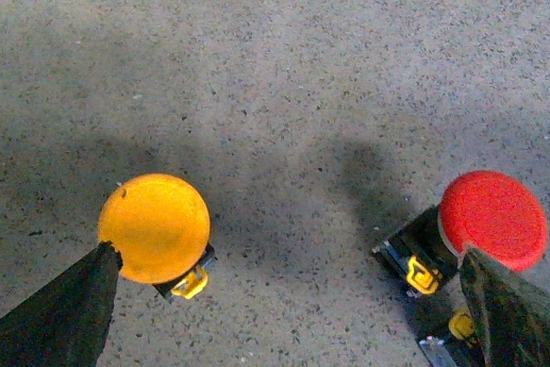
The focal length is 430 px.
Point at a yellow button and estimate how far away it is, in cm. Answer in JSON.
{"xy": [154, 229], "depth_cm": 13.6}
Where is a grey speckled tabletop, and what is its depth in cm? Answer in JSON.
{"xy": [259, 36], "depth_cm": 27.1}
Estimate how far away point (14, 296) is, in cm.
19.7
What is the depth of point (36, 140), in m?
0.232
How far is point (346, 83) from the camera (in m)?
0.259
